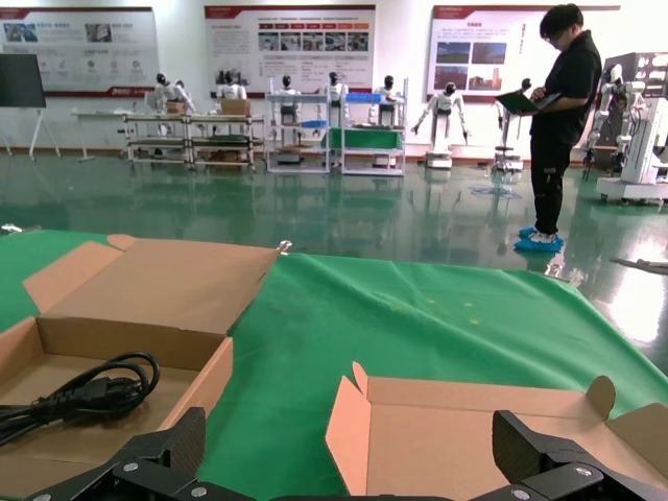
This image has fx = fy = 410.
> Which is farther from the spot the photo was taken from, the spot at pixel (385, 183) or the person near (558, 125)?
The spot at pixel (385, 183) is deeper.
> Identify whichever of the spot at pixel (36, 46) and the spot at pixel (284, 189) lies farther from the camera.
The more distant is the spot at pixel (36, 46).
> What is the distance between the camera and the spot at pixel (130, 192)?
4.01 m from the camera.
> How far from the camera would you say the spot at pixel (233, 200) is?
About 3.78 m.
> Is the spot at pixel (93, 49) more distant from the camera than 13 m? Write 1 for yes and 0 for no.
0
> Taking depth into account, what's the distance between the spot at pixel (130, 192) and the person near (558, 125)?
Approximately 3.71 m.
